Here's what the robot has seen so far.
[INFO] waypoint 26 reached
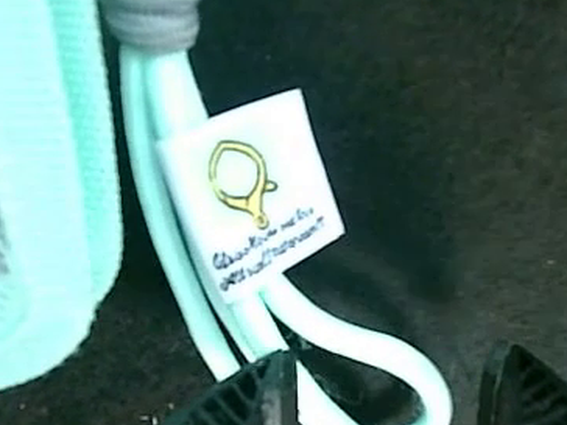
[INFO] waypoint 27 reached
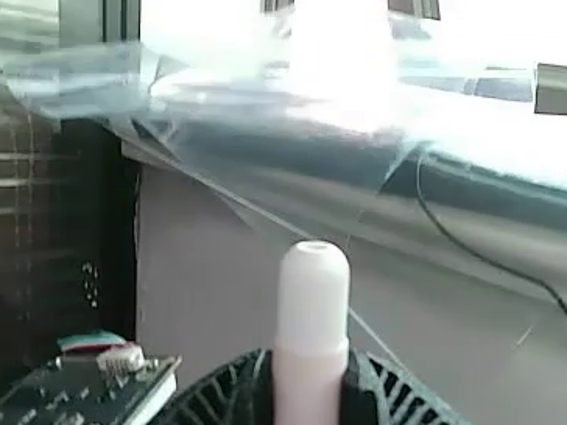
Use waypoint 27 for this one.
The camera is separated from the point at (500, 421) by forty-one centimetres.
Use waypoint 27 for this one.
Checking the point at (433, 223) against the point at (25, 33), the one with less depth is the point at (433, 223).
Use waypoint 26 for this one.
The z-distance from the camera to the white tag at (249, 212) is twelve centimetres.
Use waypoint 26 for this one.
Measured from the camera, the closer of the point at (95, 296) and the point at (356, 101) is the point at (95, 296).
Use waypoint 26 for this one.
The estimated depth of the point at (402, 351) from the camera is thirteen centimetres.
